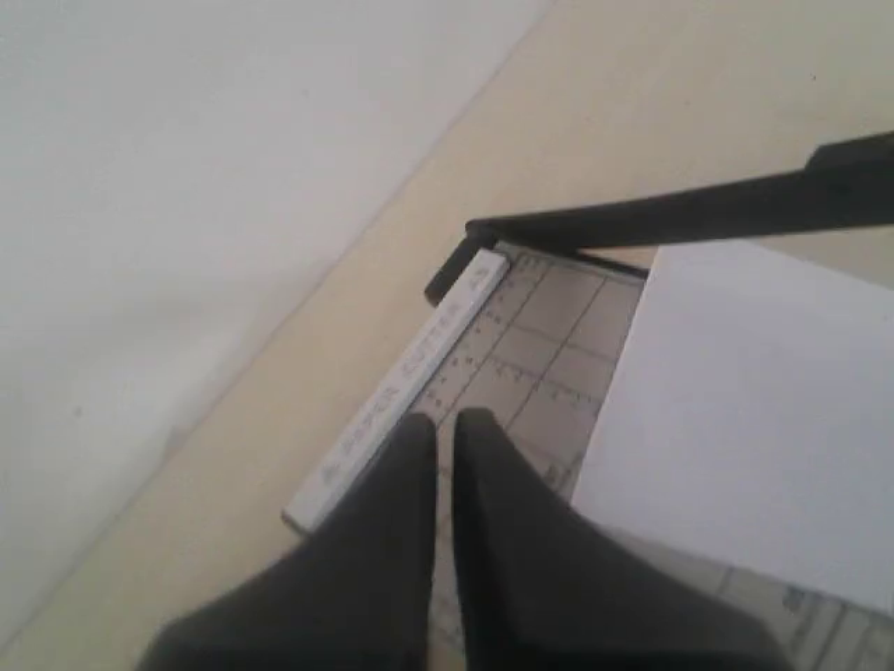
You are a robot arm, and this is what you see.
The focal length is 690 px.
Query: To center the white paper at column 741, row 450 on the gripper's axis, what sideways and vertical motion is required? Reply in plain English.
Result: Move the gripper 10.7 centimetres right and 6.7 centimetres down.
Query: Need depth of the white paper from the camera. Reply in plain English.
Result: The white paper sits about 25.3 centimetres away.
